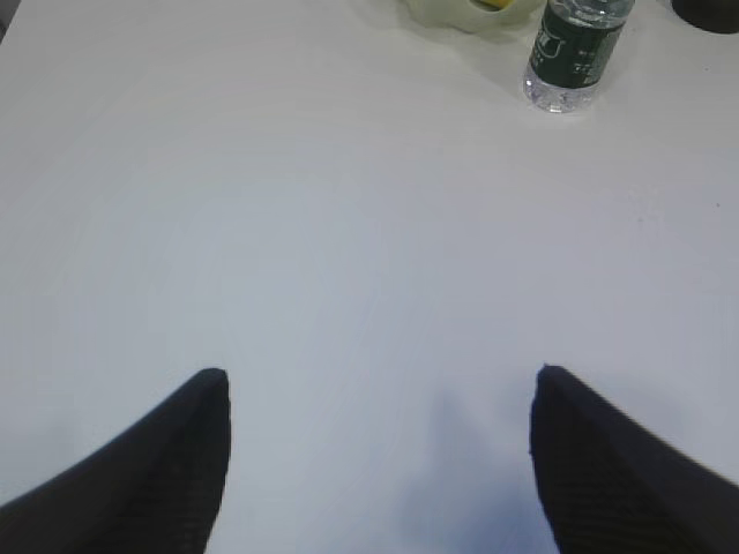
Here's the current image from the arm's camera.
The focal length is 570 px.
**Question:** How far is it from the point at (477, 480) over to the point at (128, 156) in mm?
**Answer:** 341 millimetres.

**Question:** What's the z-distance of the point at (90, 434) from the camera in mm?
**Answer:** 327 millimetres.

**Question:** The point at (477, 480) and the point at (393, 312): which is further from the camera?
**Answer:** The point at (393, 312).

**Question:** Looking at this photo, is the point at (484, 431) farther from the camera than the point at (128, 156)? (yes/no)
**Answer:** No.

